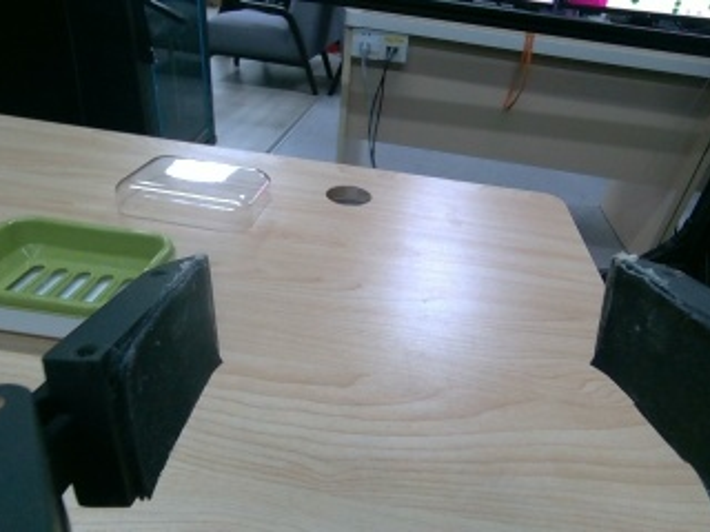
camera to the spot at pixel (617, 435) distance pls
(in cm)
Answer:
about 27.6 cm
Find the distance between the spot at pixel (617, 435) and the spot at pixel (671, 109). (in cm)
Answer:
about 140.8 cm
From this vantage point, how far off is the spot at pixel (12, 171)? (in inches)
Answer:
about 20.2 in
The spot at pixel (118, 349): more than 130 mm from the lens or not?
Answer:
no
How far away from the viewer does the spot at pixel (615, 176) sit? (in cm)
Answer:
about 146.8 cm
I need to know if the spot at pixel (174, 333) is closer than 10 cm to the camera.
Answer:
yes
